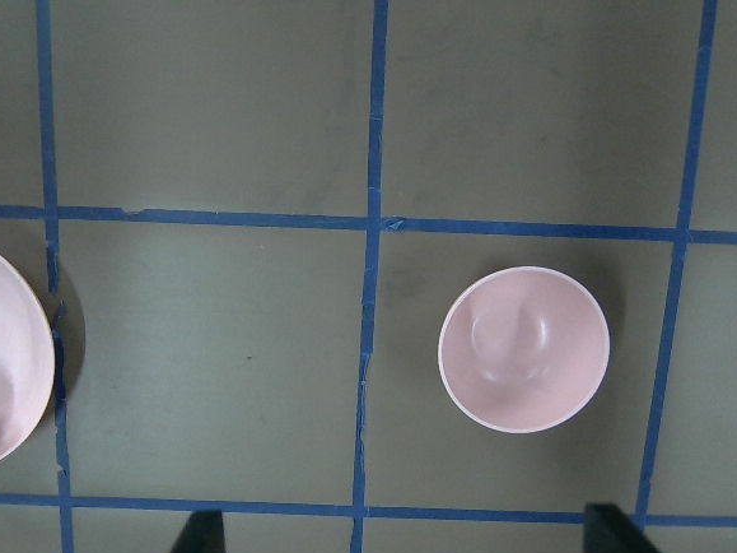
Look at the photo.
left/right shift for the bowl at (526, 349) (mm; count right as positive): +118
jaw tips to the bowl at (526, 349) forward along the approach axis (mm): 306
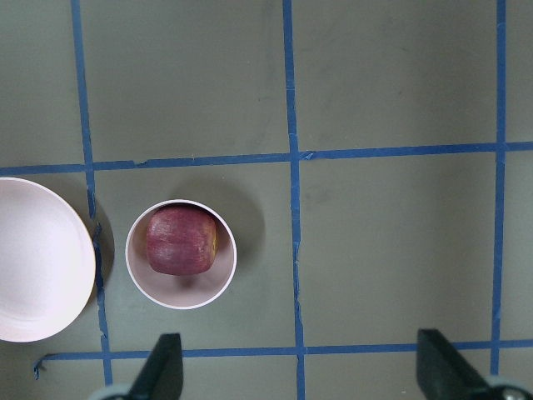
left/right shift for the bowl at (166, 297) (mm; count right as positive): -127
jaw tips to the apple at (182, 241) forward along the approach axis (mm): 240
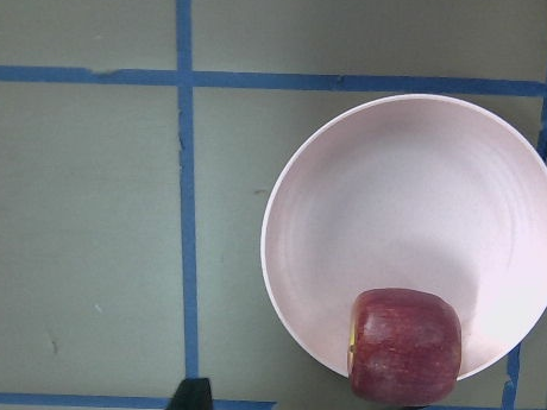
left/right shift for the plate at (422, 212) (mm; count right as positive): +41
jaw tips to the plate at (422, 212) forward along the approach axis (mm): 232
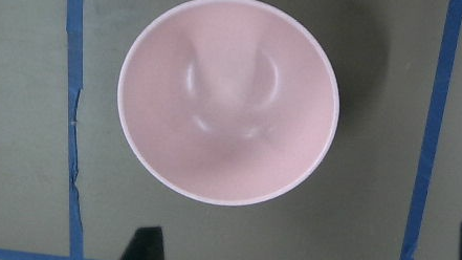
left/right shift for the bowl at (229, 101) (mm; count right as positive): -41
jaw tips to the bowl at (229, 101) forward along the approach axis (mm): 158
